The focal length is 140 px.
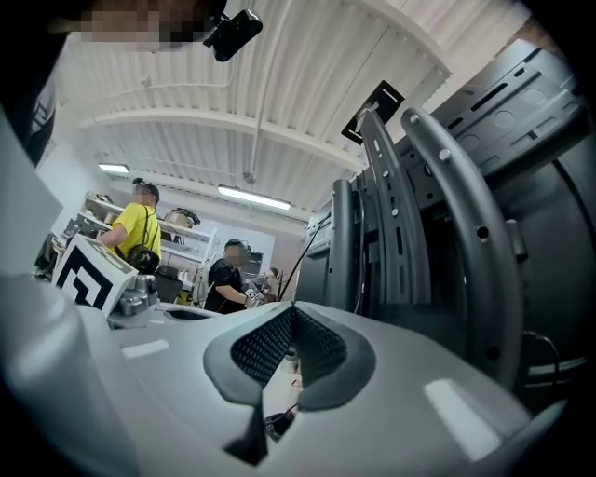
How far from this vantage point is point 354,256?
23.3 centimetres

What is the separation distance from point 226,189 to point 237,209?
1.080 m

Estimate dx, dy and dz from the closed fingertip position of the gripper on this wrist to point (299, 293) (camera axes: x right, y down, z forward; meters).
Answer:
(0.017, 0.206, 0.488)

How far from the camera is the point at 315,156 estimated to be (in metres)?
1.640

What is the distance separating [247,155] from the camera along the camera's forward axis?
1.737 metres

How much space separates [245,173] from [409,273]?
6.035 feet

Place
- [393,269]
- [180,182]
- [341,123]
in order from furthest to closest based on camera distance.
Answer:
[180,182] → [341,123] → [393,269]

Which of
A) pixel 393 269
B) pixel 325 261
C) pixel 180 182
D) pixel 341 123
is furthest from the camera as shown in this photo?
pixel 180 182

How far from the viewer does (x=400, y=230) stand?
174mm

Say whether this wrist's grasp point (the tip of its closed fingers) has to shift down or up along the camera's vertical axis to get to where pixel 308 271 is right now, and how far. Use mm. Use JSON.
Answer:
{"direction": "down", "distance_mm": 102}

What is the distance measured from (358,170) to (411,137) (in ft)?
5.299

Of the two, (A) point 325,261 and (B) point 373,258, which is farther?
(A) point 325,261

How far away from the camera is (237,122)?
1138 mm

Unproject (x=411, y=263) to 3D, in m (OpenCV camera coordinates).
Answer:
(0.143, 0.035, 0.147)

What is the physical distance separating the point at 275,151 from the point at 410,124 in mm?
1819

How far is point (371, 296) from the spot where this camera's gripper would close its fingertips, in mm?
204

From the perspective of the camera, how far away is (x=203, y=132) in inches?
54.64

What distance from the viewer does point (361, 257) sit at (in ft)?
0.801

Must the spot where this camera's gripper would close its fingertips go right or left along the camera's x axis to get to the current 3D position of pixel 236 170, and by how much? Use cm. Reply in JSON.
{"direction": "left", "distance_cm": 95.6}

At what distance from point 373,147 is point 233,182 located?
2.490 meters

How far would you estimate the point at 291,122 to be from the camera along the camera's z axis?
4.122ft

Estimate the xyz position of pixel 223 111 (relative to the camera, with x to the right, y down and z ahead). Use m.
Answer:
(-0.815, -1.366, 1.148)

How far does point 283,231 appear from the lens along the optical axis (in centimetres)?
302.3

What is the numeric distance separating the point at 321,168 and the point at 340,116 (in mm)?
732

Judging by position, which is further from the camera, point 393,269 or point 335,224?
point 335,224

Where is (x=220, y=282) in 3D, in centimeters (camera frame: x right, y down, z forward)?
(-68.9, 42.7, 114.1)
